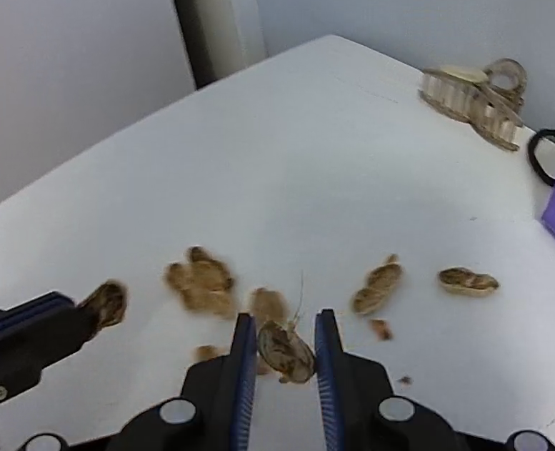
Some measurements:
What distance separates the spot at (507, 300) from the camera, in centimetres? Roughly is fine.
17 cm
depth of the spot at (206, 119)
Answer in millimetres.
289 mm
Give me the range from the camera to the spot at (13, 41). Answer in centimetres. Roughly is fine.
32 cm
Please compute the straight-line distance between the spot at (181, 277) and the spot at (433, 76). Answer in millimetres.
190 mm
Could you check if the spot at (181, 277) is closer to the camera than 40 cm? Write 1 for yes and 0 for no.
1
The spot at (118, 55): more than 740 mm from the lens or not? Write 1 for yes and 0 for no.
0
